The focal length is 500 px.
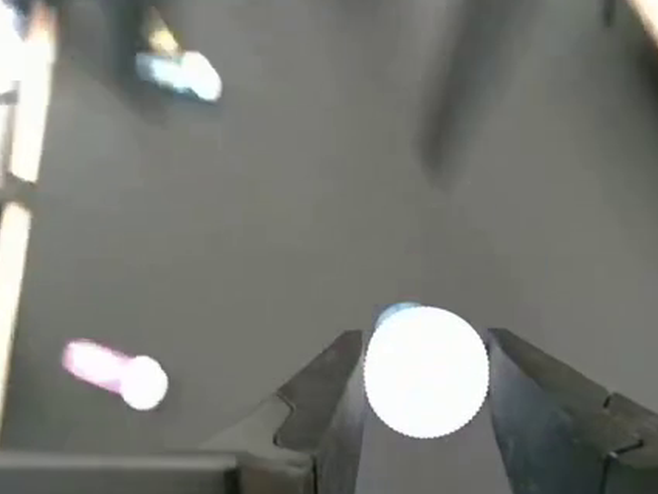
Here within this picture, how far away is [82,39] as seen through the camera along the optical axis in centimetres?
53.5

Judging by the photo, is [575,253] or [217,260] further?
[217,260]

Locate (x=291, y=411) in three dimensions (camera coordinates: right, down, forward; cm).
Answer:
(-0.5, 2.2, 6.8)

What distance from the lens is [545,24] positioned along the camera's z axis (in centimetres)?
38.2

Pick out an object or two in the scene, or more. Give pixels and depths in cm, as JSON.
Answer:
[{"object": "blue bottle", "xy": [424, 369], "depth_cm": 10.9}]

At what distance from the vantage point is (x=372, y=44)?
423 mm

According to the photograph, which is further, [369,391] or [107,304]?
[107,304]

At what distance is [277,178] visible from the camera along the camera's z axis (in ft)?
1.27

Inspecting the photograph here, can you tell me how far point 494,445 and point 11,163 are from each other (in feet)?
1.55

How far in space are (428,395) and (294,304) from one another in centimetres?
23.5

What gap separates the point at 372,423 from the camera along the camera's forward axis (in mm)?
291

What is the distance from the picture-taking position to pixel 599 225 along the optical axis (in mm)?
302

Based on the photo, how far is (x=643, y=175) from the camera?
0.31 m

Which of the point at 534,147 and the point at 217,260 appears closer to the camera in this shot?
the point at 534,147

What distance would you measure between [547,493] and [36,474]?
6.6cm

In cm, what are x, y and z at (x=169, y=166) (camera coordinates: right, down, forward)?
(-13.0, -6.6, 42.6)

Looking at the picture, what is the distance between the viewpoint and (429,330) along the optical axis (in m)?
0.11

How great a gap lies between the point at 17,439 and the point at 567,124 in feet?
1.43
